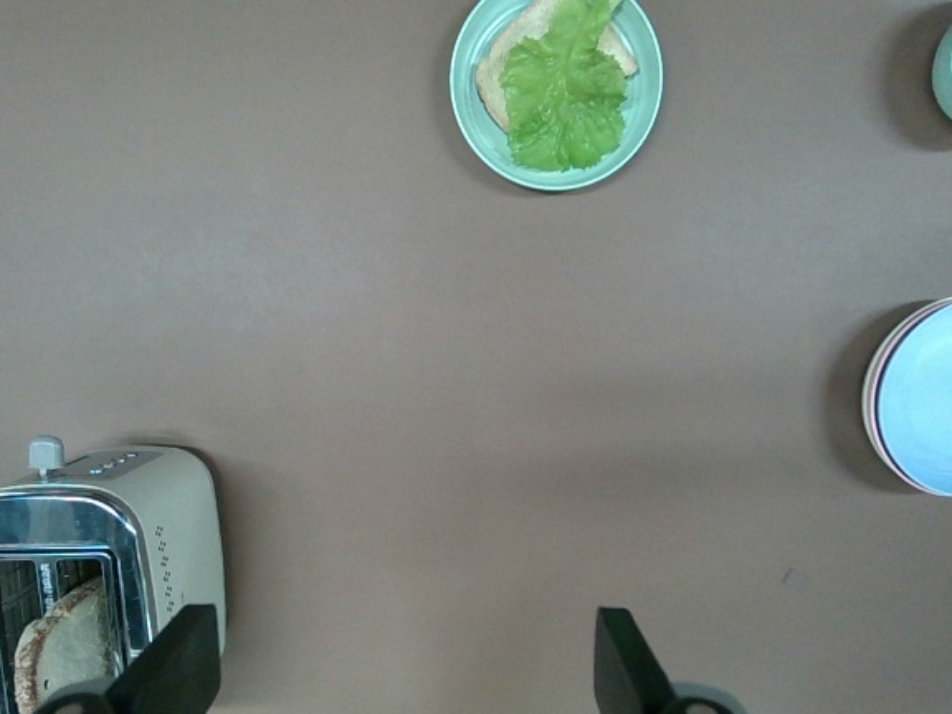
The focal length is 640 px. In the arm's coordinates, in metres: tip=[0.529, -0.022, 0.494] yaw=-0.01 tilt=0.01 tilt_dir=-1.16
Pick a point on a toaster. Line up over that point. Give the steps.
Toaster: at (86, 580)
Where the gripper would land: (434, 416)
Error right in the picture ~ -0.278 m
Error up in the picture ~ -0.108 m
Picture right, in the arm's axes = (cos(yaw), sin(yaw)) = (cos(-0.01), sin(-0.01)) = (1.000, -0.010)
Picture up, in the arm's axes = (-sin(yaw), cos(yaw)) = (0.010, 1.000)
Move = error right * picture right + error up * picture up = -0.278 * (1.000, -0.010) + (-0.108) * (0.010, 1.000) = (-0.279, -0.105) m
Goal = tip + move = (0.529, -0.022) + (-0.279, -0.105) = (0.250, -0.127) m
Distance to move = sqrt((-0.279)**2 + (-0.105)**2) = 0.298 m
Lined up before moving (within 0.02 m)? 0.298 >= 0.02, so no
